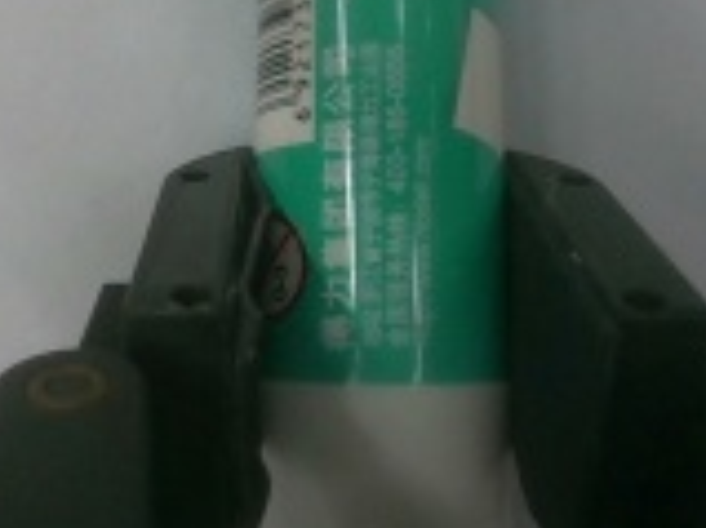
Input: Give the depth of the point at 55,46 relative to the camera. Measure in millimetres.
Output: about 111 millimetres
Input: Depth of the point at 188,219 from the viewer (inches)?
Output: about 3.4 inches
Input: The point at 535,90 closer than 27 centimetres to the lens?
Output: yes
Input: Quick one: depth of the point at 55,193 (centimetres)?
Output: about 11.1 centimetres
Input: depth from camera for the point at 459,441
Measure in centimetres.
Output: about 9.1 centimetres
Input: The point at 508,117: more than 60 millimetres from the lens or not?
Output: yes
